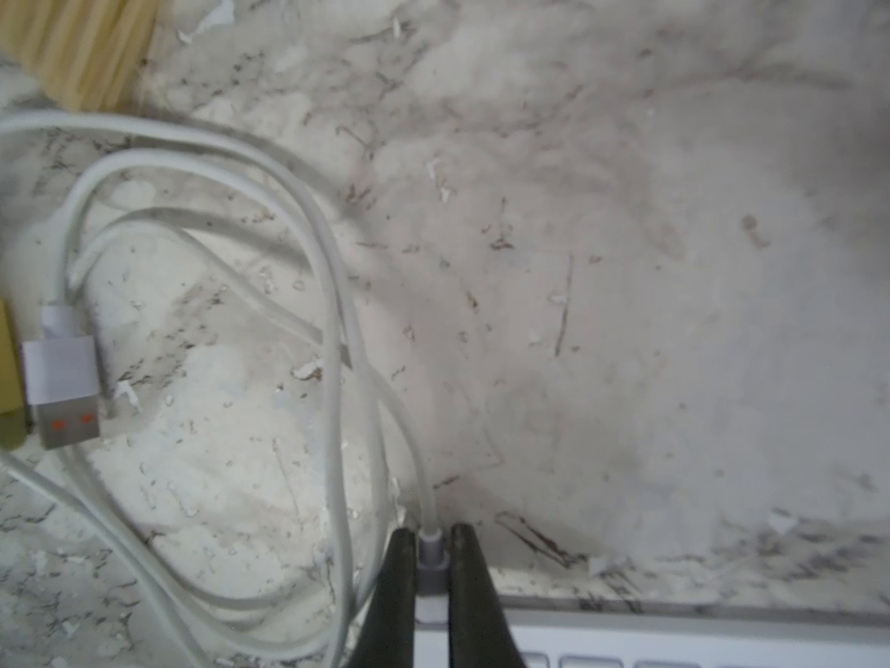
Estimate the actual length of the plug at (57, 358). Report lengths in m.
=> 0.037 m
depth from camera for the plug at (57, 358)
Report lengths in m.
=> 0.104 m
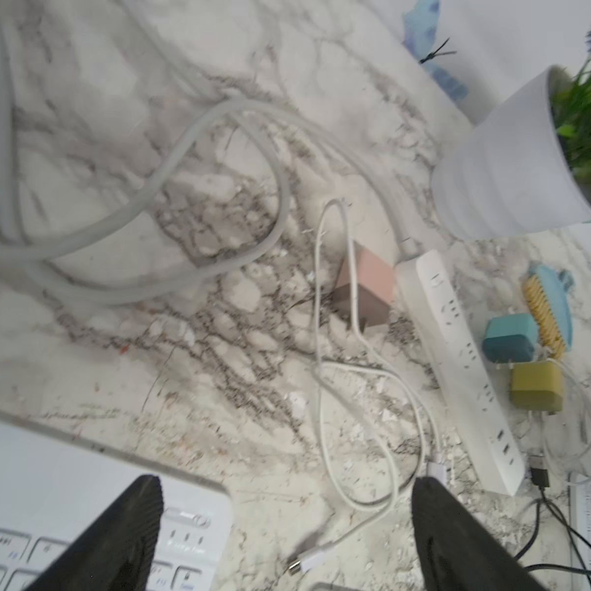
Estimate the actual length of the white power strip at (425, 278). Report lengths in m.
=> 0.215 m
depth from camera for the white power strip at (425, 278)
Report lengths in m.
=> 0.285 m
